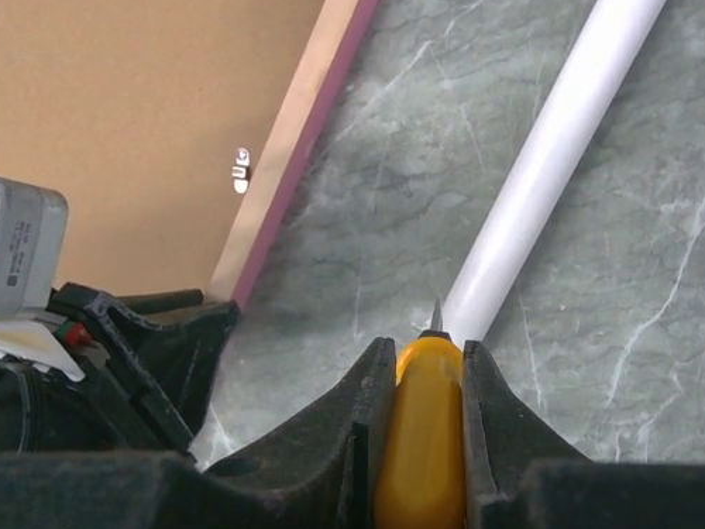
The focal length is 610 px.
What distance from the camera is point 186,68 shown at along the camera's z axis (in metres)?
0.348

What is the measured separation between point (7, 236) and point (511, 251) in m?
0.187

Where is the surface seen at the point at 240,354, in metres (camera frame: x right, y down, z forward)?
(-0.065, 0.054, 0.380)

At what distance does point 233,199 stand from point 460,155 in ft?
0.431

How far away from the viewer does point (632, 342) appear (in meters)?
0.278

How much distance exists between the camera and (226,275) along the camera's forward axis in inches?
13.71

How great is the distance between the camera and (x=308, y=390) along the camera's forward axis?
1.197 feet

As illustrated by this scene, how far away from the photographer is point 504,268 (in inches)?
10.78

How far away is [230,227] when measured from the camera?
0.358 m

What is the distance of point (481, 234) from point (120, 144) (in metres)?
0.220

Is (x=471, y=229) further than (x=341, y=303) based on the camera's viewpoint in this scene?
No

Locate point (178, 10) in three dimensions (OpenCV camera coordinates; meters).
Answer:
(-0.090, -0.134, 0.343)

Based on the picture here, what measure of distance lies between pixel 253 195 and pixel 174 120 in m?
0.066

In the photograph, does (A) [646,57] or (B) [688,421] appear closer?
(A) [646,57]

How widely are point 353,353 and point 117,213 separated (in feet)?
0.541

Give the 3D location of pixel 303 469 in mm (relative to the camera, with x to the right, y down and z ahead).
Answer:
(-5, 24, 72)

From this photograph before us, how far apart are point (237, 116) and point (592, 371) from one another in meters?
0.228

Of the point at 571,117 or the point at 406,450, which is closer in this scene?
the point at 406,450

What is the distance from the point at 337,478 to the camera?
6.9cm

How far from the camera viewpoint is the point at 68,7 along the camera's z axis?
0.368 metres

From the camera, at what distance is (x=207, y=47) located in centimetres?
34.0

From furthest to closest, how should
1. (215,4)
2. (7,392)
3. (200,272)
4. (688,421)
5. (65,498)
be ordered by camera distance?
(200,272) → (215,4) → (688,421) → (7,392) → (65,498)

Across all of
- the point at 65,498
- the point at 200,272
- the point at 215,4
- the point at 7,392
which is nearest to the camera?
the point at 65,498
